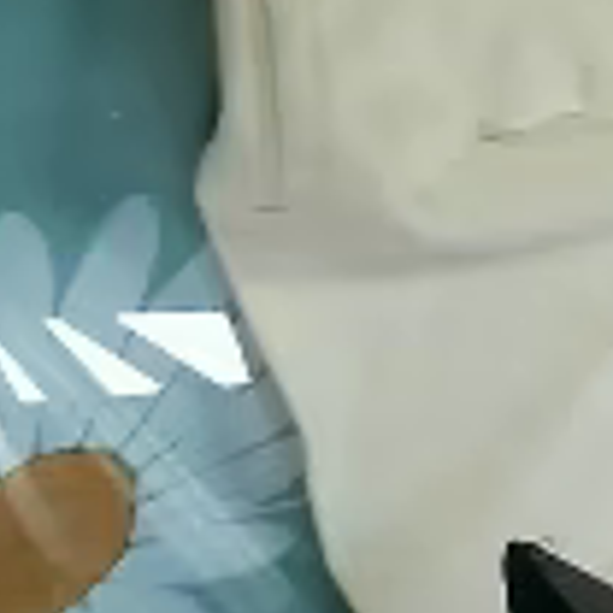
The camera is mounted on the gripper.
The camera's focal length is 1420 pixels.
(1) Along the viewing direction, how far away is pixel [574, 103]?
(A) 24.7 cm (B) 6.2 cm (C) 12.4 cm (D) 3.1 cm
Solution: A
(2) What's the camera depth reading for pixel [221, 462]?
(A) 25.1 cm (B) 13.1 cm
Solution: A
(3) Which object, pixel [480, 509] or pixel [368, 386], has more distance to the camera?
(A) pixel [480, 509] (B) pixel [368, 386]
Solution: A
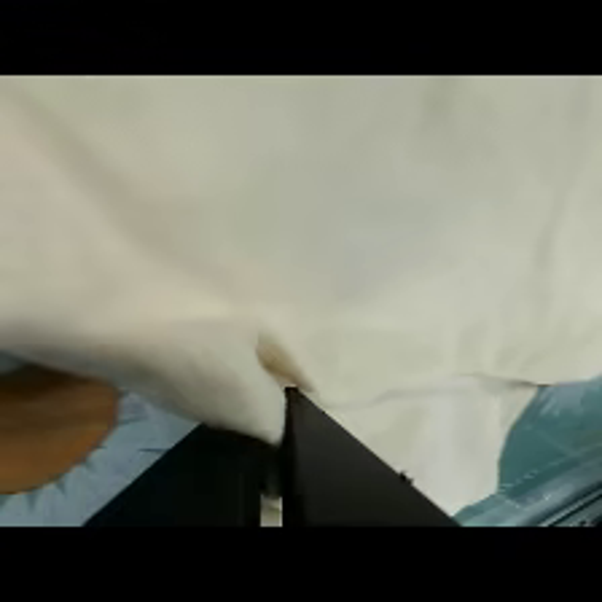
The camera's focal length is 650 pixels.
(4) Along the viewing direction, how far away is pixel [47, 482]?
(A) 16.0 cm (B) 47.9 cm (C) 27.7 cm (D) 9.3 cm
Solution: A
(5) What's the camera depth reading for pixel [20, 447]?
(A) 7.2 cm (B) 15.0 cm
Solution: B
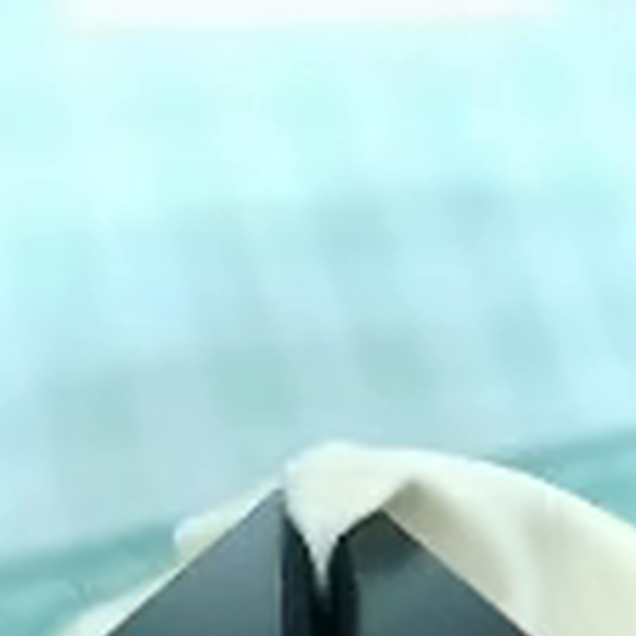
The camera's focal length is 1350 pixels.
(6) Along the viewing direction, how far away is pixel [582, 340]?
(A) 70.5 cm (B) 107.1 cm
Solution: A
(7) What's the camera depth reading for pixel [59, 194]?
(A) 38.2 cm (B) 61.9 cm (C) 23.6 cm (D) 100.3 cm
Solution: B
